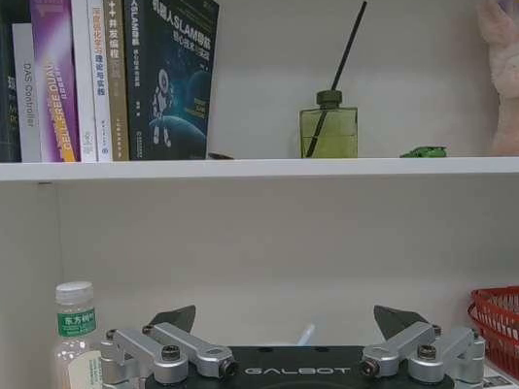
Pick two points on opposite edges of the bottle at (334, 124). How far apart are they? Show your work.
Real size ≈ 8.7 cm
Endpoints: (300, 124), (357, 124)
Apparent size = 357 - 300 = 57 px
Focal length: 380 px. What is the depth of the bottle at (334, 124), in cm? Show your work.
Distance = focal length × real size / apparent size = 380 × 8.7 / 57 = 58.0 cm
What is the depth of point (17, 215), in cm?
51.0
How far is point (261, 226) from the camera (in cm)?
66.8
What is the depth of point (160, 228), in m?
0.65
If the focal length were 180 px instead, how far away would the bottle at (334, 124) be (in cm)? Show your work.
Distance = focal length × real size / apparent size = 180 × 8.7 / 57 = 27.5 cm
